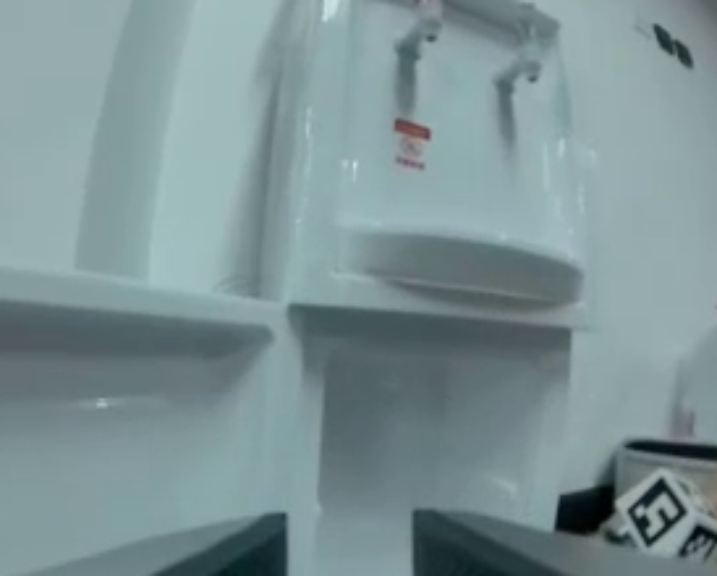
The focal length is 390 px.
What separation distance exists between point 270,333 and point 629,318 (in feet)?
2.855

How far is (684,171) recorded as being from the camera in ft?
3.284

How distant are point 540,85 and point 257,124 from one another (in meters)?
0.382

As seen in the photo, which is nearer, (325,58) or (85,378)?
(85,378)

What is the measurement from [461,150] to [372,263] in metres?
0.163

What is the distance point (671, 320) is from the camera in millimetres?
869

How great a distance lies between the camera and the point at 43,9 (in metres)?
0.266

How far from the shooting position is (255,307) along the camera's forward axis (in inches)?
9.29

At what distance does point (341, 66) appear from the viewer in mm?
296

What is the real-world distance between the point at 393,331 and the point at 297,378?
89mm

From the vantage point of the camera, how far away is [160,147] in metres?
0.504

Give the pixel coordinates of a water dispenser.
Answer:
[435, 106]

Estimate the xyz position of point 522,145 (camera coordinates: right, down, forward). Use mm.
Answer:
(167, -147, 385)

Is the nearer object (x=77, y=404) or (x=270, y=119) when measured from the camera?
(x=77, y=404)

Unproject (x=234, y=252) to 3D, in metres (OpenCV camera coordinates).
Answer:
(-0.169, -0.050, 0.524)

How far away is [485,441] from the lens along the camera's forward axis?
17.23 inches

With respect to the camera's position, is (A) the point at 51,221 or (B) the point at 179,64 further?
(B) the point at 179,64

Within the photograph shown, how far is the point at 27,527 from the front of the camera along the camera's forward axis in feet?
0.452
